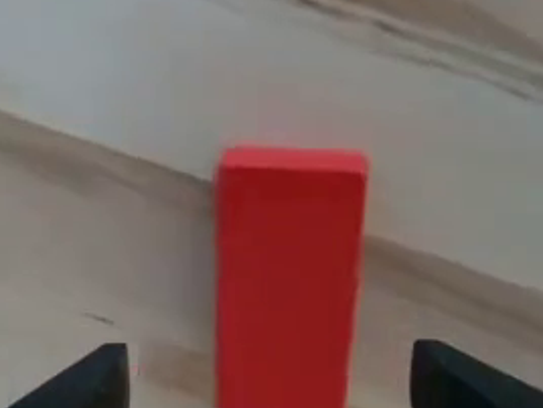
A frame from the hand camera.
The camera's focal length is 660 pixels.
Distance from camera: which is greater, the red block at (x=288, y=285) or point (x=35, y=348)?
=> Of the red block at (x=288, y=285) and point (x=35, y=348), the one farther from the camera is point (x=35, y=348).
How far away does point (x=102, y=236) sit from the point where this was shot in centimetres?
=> Relative to the camera, point (x=102, y=236) sits at a depth of 15.2 centimeters.
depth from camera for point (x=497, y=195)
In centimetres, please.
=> The camera depth at point (x=497, y=195) is 13.9 centimeters.
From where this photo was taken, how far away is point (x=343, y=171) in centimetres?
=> In this image, the depth of point (x=343, y=171) is roughly 12.8 centimeters.
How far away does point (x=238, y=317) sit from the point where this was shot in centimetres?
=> The estimated depth of point (x=238, y=317) from the camera is 13.9 centimeters.
